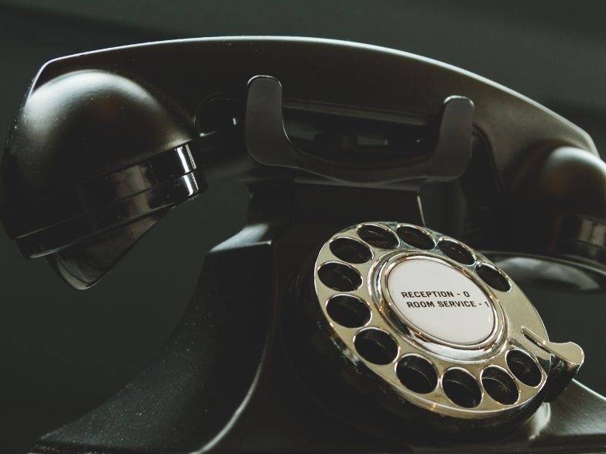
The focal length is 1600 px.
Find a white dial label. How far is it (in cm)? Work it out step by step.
Pixel: (439, 302)
Edge pixels: (390, 271), (492, 332)
Span in pixels = sqrt((492 - 390)^2 + (332 - 271)^2) = 119 px
Physical span ≈ 3.7 cm
Depth = focal length * physical span / span in pixels = 1600 * 3.7 / 119 = 49.7 cm
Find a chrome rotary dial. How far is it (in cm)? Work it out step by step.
Pixel: (435, 322)
Edge pixels: (318, 254), (545, 387)
Span in pixels = sqrt((545 - 318)^2 + (387 - 254)^2) = 263 px
Physical span ≈ 8.0 cm
Depth = focal length * physical span / span in pixels = 1600 * 8.0 / 263 = 48.7 cm
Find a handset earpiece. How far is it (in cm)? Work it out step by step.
Pixel: (94, 172)
Edge pixels: (30, 257), (149, 90)
Span in pixels = sqrt((149 - 30)^2 + (257 - 90)^2) = 205 px
Physical span ≈ 6.2 cm
Depth = focal length * physical span / span in pixels = 1600 * 6.2 / 205 = 48.4 cm
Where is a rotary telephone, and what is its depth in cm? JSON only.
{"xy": [328, 298], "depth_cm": 47.2}
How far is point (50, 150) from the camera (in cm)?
47.7
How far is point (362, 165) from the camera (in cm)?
52.9
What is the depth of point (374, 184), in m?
0.532
